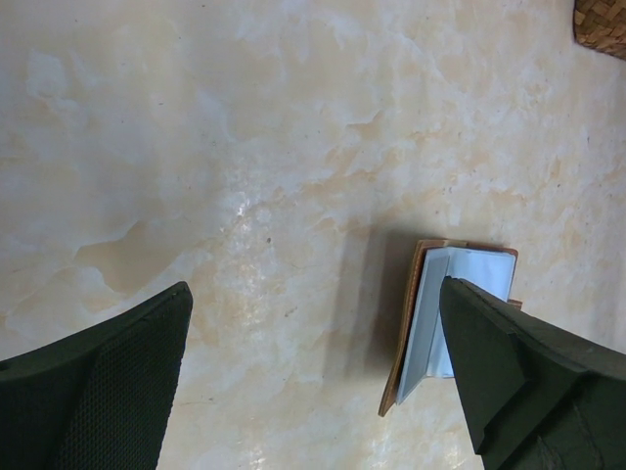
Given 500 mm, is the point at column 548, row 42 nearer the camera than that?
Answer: yes
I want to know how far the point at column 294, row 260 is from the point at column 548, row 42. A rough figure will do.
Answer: 275 mm
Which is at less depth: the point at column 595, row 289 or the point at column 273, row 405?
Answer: the point at column 273, row 405
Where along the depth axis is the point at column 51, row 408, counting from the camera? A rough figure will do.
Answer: 68 mm
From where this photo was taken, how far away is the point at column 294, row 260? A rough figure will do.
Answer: 237 mm
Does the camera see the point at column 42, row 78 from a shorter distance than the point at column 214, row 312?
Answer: yes
